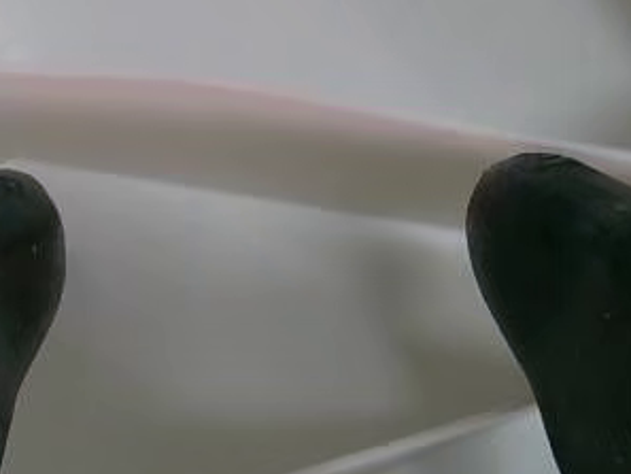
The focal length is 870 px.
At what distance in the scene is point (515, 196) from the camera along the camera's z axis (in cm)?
10.1

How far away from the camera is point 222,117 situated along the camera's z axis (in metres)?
0.133

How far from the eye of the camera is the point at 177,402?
121 mm

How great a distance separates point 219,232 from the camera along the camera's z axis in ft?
0.431

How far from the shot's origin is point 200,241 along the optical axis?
13.1 cm

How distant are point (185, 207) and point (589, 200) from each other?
0.065 m

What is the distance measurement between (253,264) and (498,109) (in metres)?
0.042

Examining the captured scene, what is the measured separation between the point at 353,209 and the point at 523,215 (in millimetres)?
39

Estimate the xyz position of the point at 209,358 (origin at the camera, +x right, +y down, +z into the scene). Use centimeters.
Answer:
(-1.5, 1.7, 12.4)

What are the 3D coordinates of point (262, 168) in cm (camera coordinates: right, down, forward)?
(-0.8, -1.1, 13.3)

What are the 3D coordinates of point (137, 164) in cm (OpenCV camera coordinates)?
(-2.8, -1.1, 13.4)

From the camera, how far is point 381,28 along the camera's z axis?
134mm

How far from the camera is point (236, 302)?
0.417 feet

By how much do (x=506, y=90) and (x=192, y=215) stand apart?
5.0 centimetres

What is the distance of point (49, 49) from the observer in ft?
0.414

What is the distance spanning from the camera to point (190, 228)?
0.131m

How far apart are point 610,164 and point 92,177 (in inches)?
2.94
